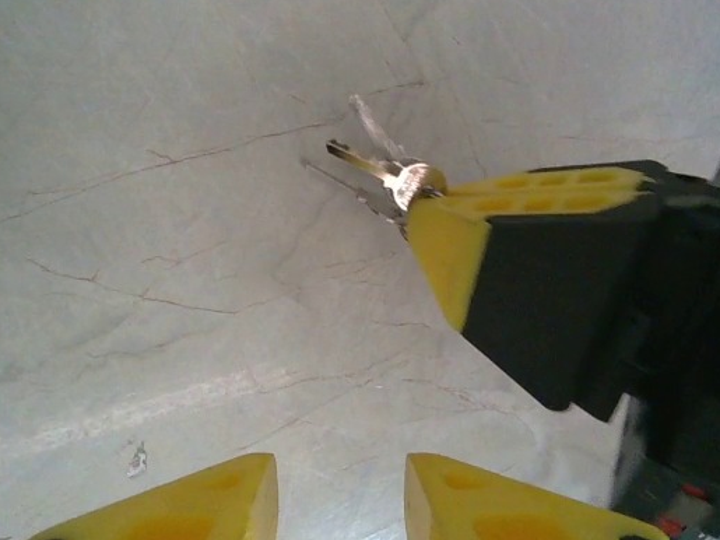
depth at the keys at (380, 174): 6.9 in.
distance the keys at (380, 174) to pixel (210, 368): 3.3 in.
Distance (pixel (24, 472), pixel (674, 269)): 6.8 in.
